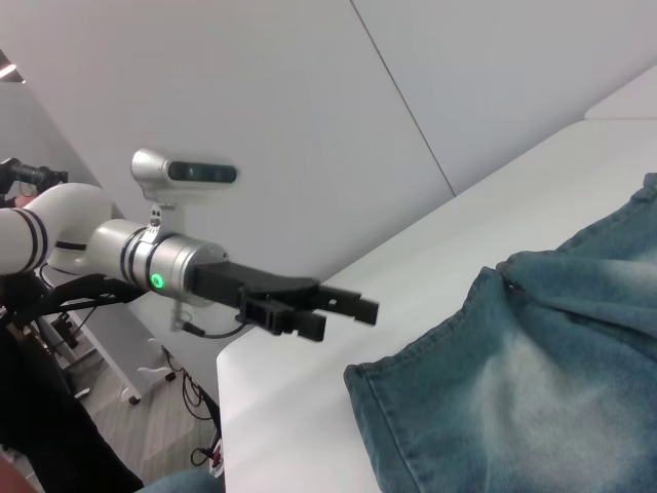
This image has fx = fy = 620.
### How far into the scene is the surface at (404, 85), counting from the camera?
Approx. 80.0cm.

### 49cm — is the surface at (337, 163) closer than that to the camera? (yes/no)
No.

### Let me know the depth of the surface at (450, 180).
Approx. 85.5cm.

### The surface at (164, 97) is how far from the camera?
Approx. 74.1cm.

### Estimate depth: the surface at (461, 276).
Approx. 61.0cm.

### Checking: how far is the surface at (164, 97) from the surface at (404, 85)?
Approx. 29.9cm.

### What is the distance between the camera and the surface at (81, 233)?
Approx. 54.7cm.

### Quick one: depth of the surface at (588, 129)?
Approx. 78.1cm.

